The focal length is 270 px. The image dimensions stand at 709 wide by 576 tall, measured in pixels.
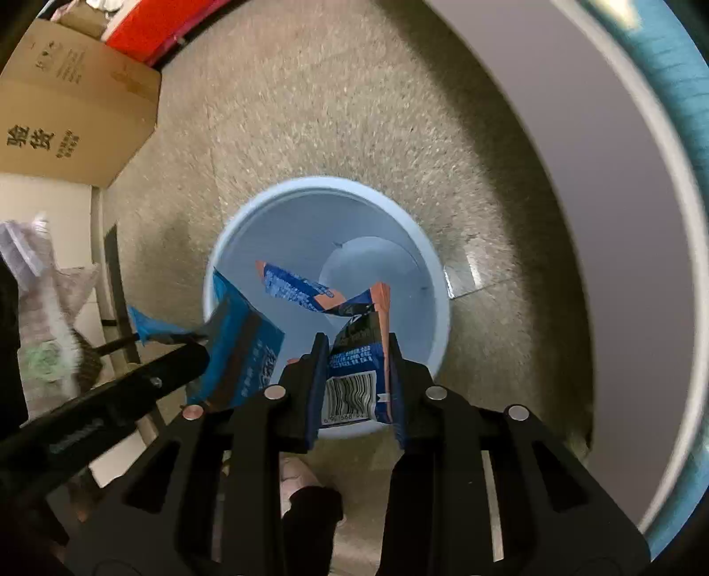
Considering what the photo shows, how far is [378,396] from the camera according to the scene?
0.111 metres

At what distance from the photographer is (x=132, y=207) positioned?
70.1 centimetres

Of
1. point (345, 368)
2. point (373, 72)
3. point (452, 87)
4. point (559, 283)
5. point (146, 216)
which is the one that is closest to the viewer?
point (345, 368)

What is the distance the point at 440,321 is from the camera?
20.0 centimetres

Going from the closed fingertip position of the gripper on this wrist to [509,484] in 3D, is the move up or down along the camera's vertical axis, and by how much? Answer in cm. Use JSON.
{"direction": "down", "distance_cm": 1.8}

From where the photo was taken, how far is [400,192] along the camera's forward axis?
0.467m

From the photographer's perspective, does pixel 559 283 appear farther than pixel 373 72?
No

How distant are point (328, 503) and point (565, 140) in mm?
740

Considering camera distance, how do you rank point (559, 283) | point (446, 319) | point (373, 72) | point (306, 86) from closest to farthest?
point (446, 319) → point (559, 283) → point (373, 72) → point (306, 86)

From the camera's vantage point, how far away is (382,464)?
1.599ft

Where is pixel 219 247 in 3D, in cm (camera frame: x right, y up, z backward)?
(-14.0, 2.7, -25.5)

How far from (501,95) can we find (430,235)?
33.5 cm

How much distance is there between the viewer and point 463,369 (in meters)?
0.443

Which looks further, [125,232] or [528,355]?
[125,232]

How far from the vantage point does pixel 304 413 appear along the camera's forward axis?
0.071 metres

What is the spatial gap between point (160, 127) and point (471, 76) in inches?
37.35

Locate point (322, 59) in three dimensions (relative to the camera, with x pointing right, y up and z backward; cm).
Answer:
(-8.0, 51.0, -49.9)

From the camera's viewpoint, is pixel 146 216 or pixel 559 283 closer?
pixel 559 283

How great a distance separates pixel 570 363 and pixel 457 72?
62.1 centimetres

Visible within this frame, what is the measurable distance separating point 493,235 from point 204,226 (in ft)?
2.064

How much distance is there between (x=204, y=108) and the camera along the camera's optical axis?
599mm

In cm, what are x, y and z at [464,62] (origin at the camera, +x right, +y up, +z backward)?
(22.8, 44.4, -41.4)

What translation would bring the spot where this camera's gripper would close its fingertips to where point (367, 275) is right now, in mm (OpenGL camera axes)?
(18, 34, -346)

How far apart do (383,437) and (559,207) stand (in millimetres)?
560

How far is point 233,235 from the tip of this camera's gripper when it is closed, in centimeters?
19.2

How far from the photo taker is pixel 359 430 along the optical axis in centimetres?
21.8

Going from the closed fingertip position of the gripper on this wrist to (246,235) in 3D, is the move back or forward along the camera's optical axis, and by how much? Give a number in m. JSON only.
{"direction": "forward", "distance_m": 0.140}
